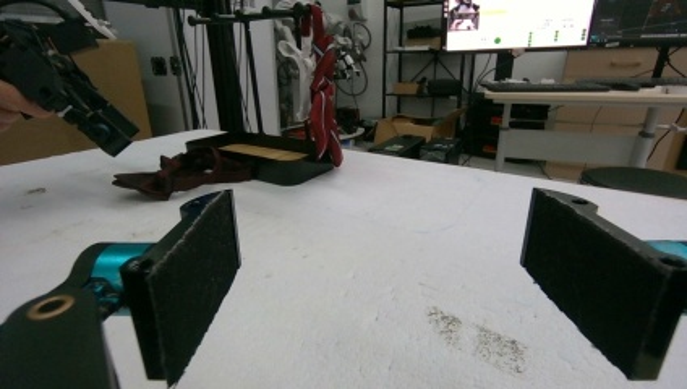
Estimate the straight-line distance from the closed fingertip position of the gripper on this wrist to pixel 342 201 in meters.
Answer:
0.24

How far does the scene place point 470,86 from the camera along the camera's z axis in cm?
303.4

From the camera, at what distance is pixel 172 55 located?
82.73 inches

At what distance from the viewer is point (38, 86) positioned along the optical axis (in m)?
0.30

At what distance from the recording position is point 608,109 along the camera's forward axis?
6.731ft

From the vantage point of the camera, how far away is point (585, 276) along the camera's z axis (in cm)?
7.8

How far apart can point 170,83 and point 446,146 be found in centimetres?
170.0

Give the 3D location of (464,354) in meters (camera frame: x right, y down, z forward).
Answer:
(0.059, 0.079, 0.172)

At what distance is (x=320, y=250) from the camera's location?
0.27 metres

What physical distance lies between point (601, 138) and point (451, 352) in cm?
181.6

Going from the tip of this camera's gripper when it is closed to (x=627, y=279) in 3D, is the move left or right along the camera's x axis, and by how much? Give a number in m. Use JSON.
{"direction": "right", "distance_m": 0.046}

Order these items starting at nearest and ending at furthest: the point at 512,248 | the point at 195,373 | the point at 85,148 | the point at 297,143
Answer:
1. the point at 195,373
2. the point at 512,248
3. the point at 297,143
4. the point at 85,148

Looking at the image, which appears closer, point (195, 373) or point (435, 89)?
point (195, 373)

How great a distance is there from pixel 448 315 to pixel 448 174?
26.0 cm

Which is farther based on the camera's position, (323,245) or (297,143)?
(297,143)

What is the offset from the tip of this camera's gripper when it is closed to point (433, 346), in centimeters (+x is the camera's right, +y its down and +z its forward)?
(3.7, 7.0, 6.5)

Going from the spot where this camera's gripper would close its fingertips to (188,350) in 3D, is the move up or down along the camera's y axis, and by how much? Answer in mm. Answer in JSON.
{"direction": "down", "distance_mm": 26}

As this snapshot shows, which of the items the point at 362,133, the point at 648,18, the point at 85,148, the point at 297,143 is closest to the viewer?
the point at 297,143

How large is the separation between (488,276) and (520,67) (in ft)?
10.04

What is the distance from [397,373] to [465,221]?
17.8cm

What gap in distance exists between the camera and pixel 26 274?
242 millimetres

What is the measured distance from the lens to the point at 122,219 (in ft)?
1.06

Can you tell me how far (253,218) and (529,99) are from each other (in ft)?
4.30

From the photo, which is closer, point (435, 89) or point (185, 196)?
point (185, 196)

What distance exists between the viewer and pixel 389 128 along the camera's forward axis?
2822 mm

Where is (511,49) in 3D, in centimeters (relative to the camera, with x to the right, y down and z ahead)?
(75.5, -65.0, 157.6)

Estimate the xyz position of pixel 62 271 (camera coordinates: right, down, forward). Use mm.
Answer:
(-198, 55, 246)
